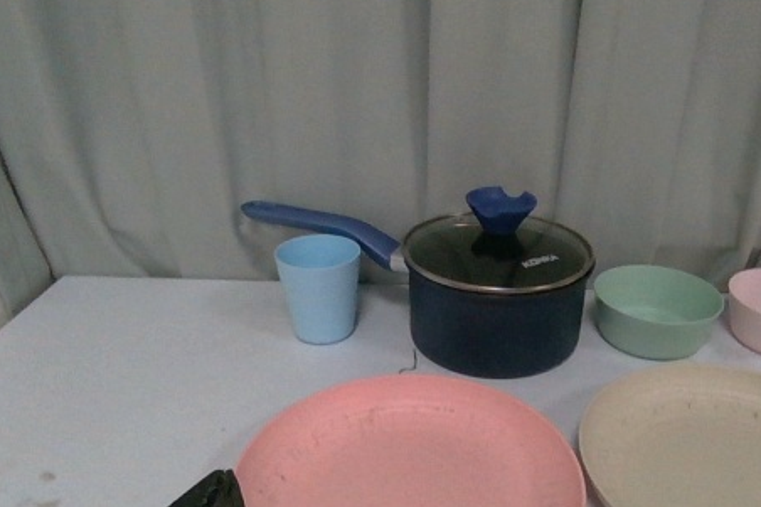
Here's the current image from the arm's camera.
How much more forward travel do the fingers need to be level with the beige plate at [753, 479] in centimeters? 27.8
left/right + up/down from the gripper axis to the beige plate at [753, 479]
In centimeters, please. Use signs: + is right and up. [+21.1, -25.3]
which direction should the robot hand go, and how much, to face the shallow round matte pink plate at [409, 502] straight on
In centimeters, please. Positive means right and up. [-2.9, -25.3]
